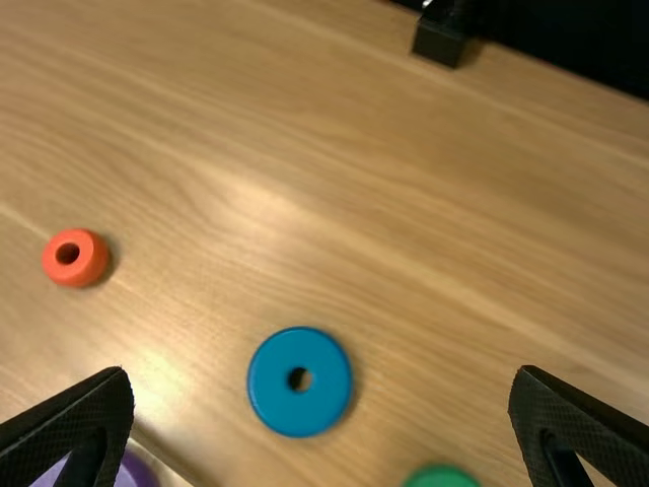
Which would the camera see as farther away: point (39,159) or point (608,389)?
Point (39,159).
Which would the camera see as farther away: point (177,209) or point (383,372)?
Point (177,209).
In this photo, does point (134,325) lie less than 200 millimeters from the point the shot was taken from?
No.
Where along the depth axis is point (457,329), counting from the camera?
Approx. 270 millimeters.
